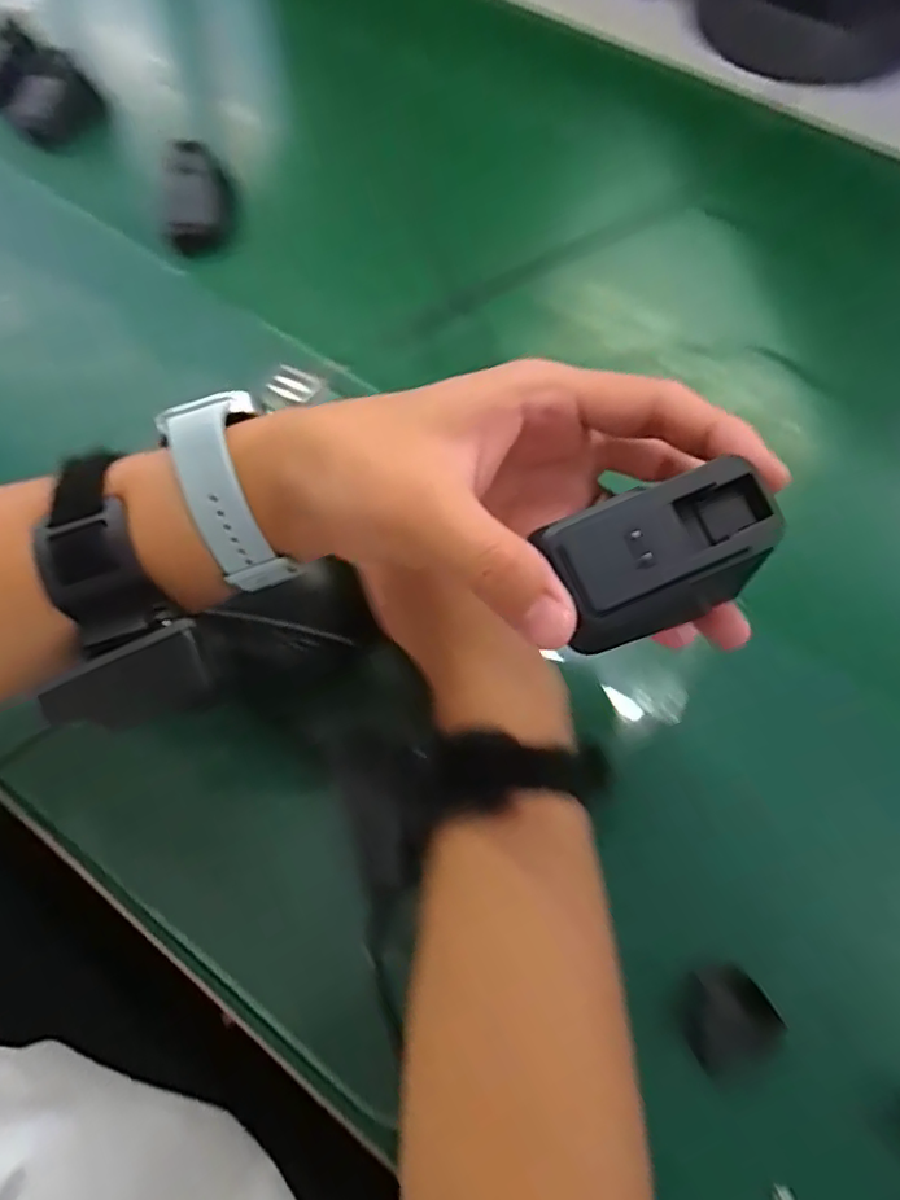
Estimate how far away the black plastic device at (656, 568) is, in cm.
21.9
